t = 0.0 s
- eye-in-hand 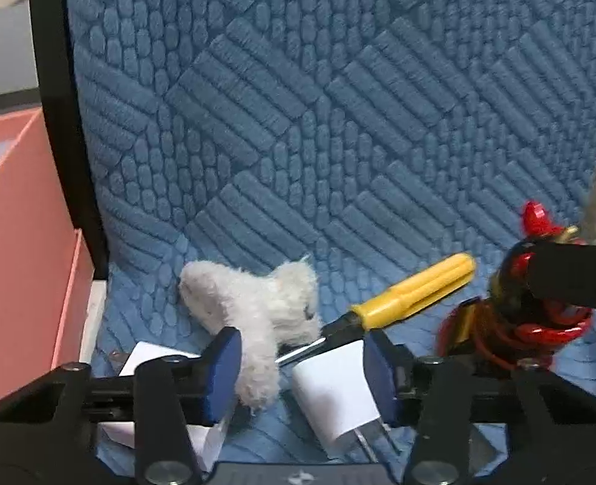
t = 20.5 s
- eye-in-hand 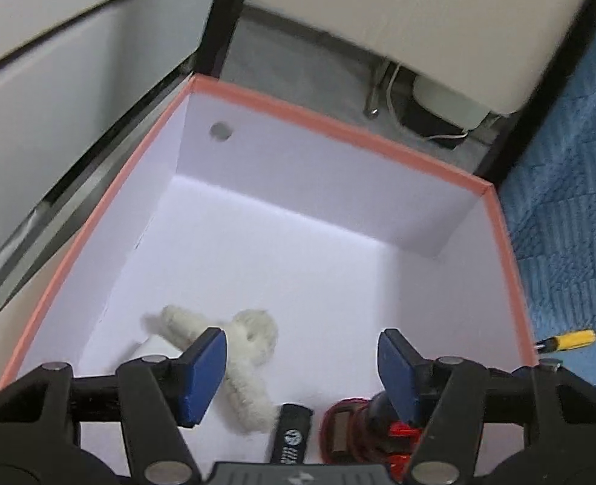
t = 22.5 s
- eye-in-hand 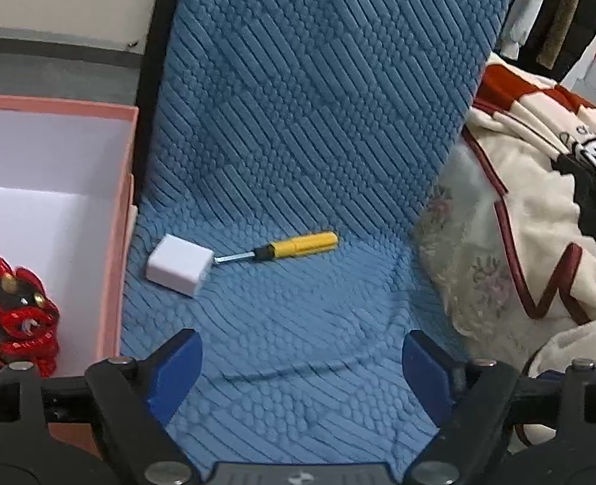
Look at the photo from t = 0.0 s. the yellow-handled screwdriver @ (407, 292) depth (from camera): 257 mm.
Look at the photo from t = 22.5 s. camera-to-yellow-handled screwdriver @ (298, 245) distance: 517 mm.
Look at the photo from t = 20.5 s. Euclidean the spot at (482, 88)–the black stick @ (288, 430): 347 mm.
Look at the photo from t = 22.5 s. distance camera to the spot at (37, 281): 285 mm.
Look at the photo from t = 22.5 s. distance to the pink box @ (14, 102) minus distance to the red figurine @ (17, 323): 136 mm.
